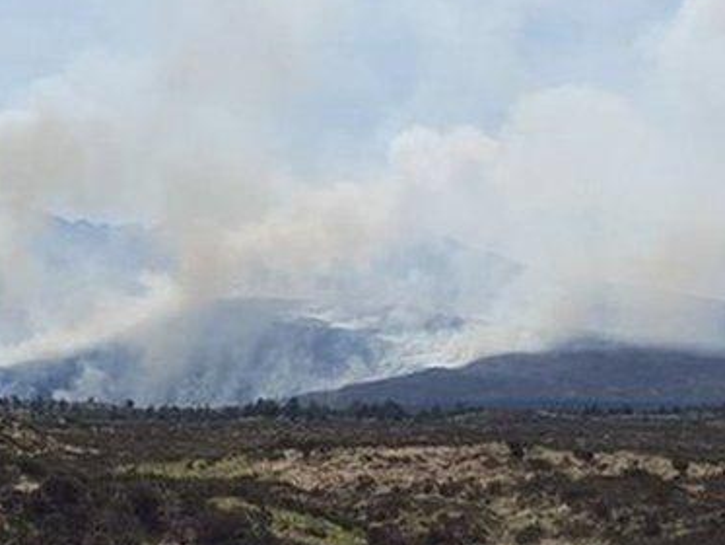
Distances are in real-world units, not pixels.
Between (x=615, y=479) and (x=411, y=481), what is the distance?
9641 mm

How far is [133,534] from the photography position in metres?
50.1

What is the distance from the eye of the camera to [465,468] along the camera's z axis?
77386mm

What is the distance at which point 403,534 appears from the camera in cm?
6253

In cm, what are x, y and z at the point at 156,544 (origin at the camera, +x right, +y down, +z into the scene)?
(-642, 844, 5009)

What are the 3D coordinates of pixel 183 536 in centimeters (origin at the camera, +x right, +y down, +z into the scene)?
(-567, 834, 5102)

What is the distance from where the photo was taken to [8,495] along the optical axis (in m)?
52.0

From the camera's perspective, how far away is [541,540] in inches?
2497

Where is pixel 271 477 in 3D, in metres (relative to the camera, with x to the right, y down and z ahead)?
(-4.46, 9.95, 78.48)

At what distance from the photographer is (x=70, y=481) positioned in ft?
176

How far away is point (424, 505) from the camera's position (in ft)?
228

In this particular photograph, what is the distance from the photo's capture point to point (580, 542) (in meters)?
62.4

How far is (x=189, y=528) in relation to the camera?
51554 mm

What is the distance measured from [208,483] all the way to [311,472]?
61.4ft

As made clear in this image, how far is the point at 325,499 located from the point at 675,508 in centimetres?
1597

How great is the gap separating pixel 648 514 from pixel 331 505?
1358 centimetres
